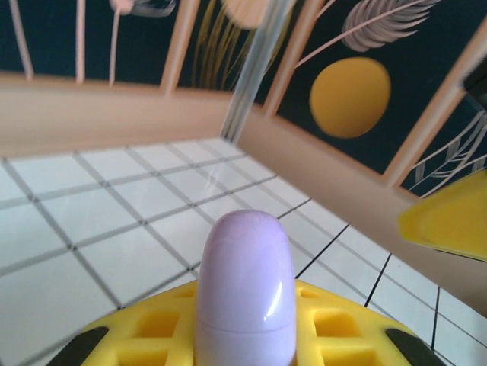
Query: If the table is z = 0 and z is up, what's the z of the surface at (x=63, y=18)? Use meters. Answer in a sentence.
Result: Its height is 0.201 metres.
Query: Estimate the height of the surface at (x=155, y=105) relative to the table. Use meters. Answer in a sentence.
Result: Its height is 0.072 metres.
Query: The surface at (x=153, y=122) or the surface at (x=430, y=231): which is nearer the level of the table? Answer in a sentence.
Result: It's the surface at (x=153, y=122).
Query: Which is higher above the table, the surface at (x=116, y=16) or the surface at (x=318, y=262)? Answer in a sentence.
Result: It's the surface at (x=116, y=16).
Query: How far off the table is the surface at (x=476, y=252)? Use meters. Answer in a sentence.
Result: It's 0.241 metres up.
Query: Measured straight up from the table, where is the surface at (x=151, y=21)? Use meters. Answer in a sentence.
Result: Its height is 0.228 metres.
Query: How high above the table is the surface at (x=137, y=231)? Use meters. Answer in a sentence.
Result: Its height is 0.000 metres.
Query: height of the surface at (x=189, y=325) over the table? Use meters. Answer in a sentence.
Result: It's 0.229 metres up.
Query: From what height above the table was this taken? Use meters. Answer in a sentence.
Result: The camera is at 0.287 metres.
